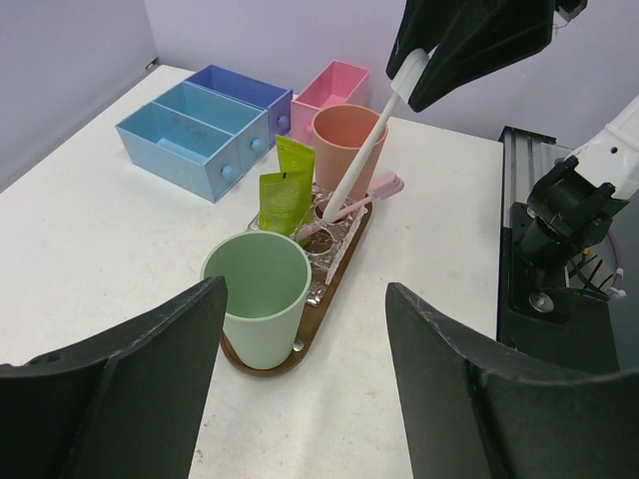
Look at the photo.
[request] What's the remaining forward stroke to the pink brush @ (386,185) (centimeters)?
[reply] 20.8 centimeters
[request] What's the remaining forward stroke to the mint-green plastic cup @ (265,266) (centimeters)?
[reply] 13.3 centimeters
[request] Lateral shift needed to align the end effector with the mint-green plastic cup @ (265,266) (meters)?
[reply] Left: 0.046 meters
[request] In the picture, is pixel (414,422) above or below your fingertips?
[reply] Below
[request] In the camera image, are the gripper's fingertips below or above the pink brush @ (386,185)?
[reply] Below
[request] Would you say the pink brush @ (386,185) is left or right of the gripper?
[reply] Right
